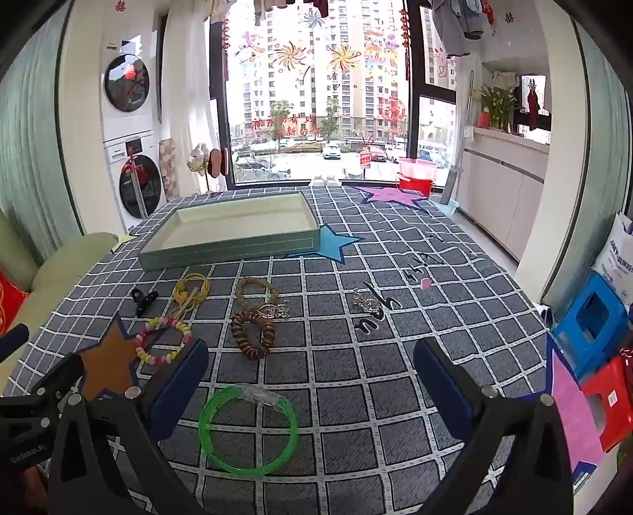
1. Kindly provide the distance between point 289,368 and point 383,193.
[A] 54.7 centimetres
[B] 16.4 centimetres
[C] 29.9 centimetres
A
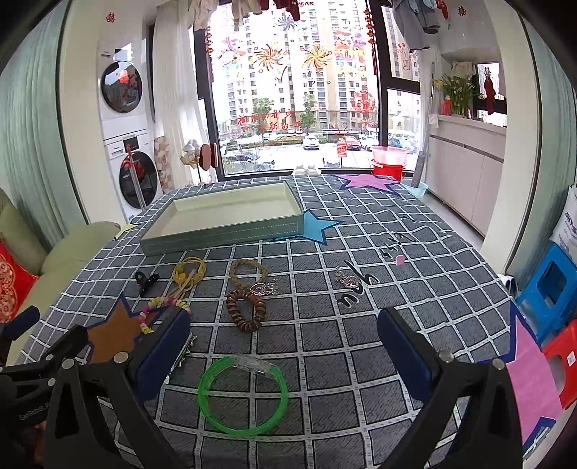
2. Kindly provide the distance between point 364,295 and point 233,394.
[A] 17.3 centimetres
[B] 9.7 centimetres
A
